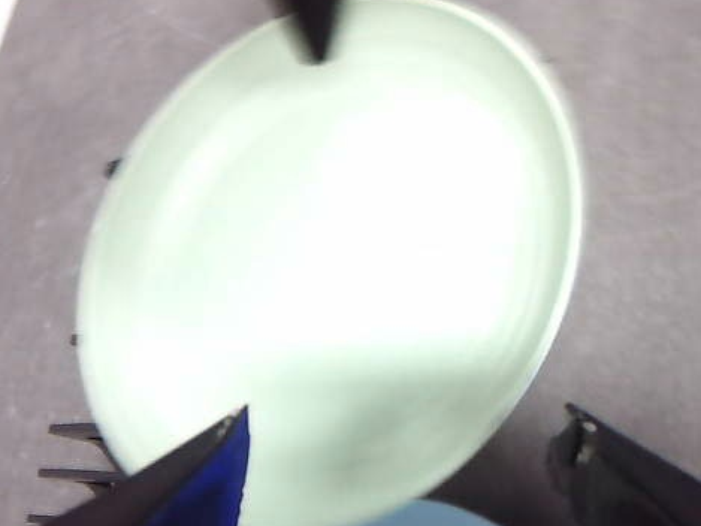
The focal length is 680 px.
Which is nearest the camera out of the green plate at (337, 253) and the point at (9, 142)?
the green plate at (337, 253)
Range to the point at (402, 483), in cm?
22.6 centimetres
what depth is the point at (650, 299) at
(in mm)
288 millimetres
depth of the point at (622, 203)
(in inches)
12.2 inches
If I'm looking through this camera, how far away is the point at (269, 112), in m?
0.297 metres
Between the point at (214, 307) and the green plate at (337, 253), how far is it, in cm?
5.5 centimetres
